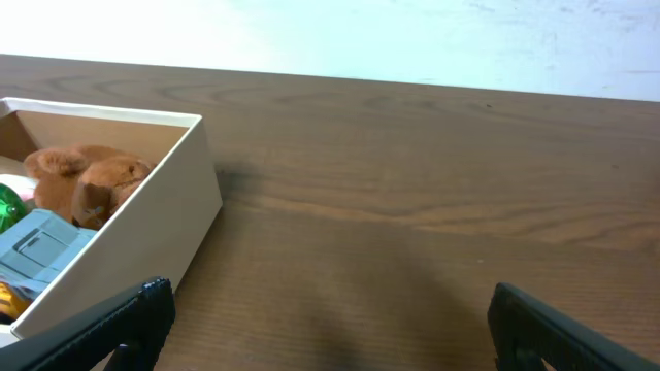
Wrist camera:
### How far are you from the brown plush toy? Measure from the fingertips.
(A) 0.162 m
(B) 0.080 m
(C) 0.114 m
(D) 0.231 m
D

